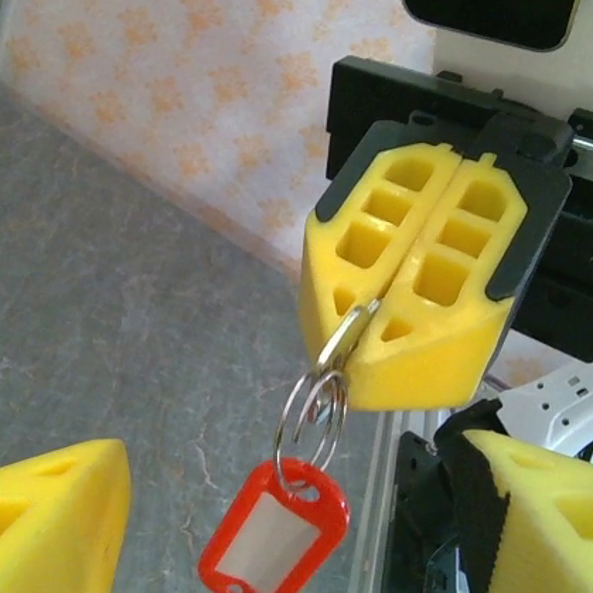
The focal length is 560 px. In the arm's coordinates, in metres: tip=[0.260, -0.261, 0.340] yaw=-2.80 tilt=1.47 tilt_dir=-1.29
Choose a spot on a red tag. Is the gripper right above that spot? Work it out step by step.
Red tag: at (276, 535)
Spot straight below the gripper: (208, 560)
Offset right in the image ≈ 0.011 m
Offset up in the image ≈ 0.004 m
Image right, in the arm's axes = (cos(yaw), sin(yaw)) = (cos(-2.80), sin(-2.80)) = (-0.942, -0.335)
Image up, in the arm's axes = (-sin(yaw), cos(yaw)) = (0.335, -0.942)
Move = offset right × image right + offset up × image up = 0.011 × (-0.942, -0.335) + 0.004 × (0.335, -0.942) = (-0.009, -0.007) m
Goal = tip + move = (0.260, -0.261) + (-0.009, -0.007) = (0.251, -0.268) m
Distance to move = √((-0.009)² + (-0.007)²) = 0.011 m
Lined up (within 0.02 m)? 0.011 < 0.02, so yes
